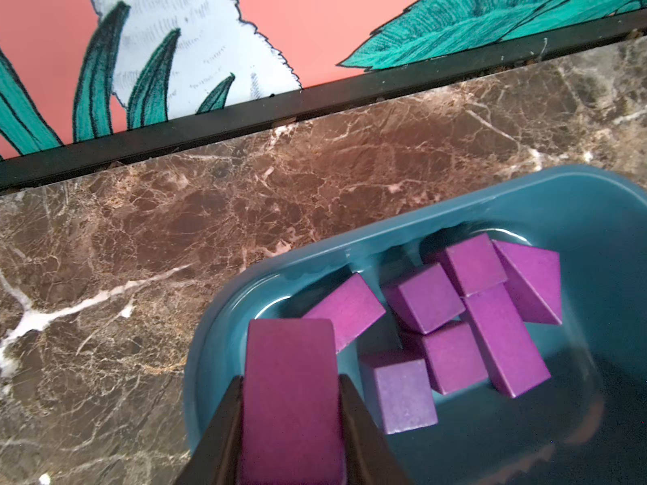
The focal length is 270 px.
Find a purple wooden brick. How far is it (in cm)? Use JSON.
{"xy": [313, 455], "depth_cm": 7.3}
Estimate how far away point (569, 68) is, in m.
0.231
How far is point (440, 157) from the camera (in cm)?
20.8
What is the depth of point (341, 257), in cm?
14.8
